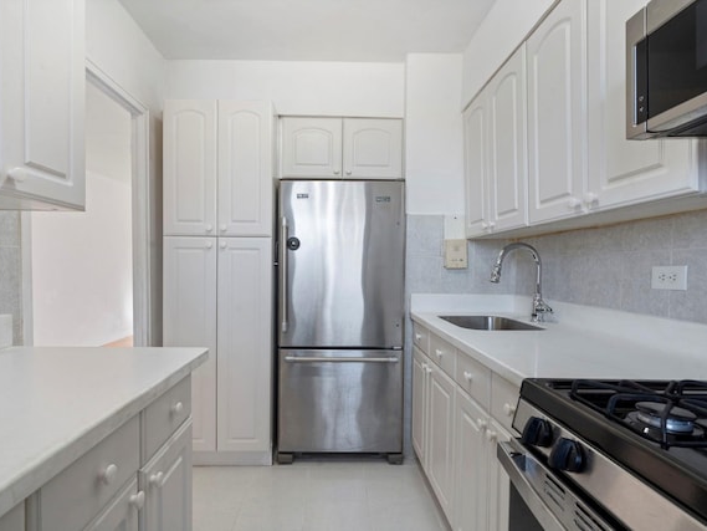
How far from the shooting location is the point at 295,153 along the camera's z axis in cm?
269

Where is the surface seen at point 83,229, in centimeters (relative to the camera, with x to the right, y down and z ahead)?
(-350, -47, 518)

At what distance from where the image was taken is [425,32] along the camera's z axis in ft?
7.89

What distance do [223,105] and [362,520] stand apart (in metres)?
2.35

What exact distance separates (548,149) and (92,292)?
18.8 ft

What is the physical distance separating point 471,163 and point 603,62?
1.22 metres

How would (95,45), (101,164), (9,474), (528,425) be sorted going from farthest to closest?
(101,164) > (95,45) > (528,425) > (9,474)

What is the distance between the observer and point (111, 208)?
5.74m

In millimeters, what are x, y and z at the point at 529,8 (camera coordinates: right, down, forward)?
(729, -1067, 1713)

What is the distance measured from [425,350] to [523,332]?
61 cm

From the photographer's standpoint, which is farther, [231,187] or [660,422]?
[231,187]

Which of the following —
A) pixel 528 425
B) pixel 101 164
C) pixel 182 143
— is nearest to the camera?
pixel 528 425

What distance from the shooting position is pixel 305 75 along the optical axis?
2.72 metres

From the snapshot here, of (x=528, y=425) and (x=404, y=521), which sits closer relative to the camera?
(x=528, y=425)

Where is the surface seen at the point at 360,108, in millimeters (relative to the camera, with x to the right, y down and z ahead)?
(47, -1054, 2745)

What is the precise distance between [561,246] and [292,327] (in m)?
1.52

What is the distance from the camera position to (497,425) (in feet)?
4.11

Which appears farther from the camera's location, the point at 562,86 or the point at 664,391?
the point at 562,86

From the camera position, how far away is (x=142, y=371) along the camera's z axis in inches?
41.7

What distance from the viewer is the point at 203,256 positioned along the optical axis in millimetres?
2398

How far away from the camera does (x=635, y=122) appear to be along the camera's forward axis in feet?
2.98

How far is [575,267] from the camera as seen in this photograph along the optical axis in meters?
1.93

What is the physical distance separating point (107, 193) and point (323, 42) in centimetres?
456
